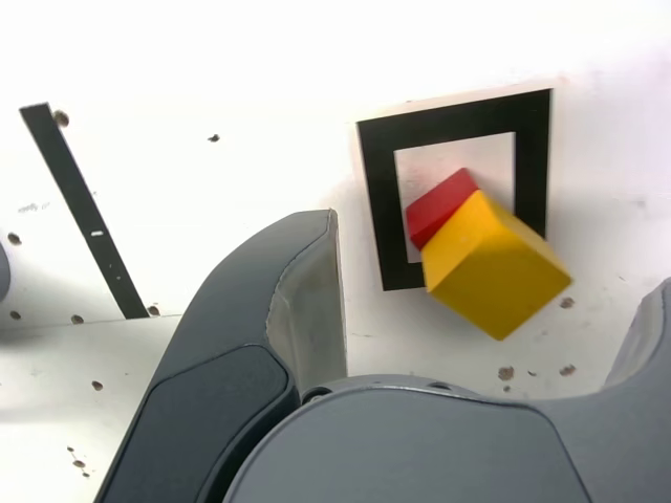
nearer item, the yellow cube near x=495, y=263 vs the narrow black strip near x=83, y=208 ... yellow cube
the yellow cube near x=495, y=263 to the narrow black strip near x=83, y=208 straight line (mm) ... 245
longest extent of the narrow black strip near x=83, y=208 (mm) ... 147
